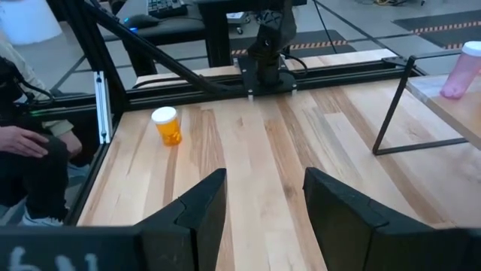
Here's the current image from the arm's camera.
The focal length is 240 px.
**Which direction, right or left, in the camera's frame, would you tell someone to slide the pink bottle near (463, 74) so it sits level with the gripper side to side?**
left

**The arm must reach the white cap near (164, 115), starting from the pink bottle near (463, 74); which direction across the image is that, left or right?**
left

